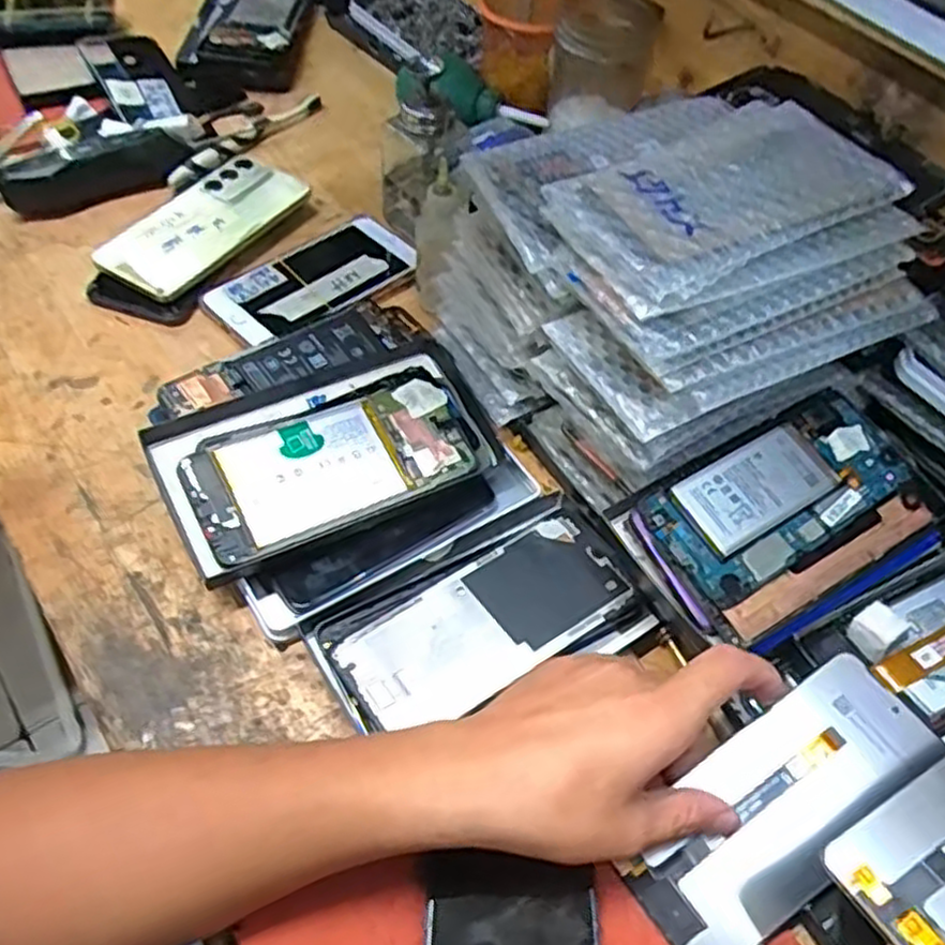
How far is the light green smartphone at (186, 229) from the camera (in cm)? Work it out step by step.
Edge pixels: (123, 282), (287, 173)
Physical size across the line of sight ≈ 15.2 cm
Size in pixels = √((287 - 123)² + (282 - 173)²) = 197 px
Focal length ≈ 780 px
Depth = focal length · physical size / size in pixels = 780 · 15.2 / 197 = 60.2 cm
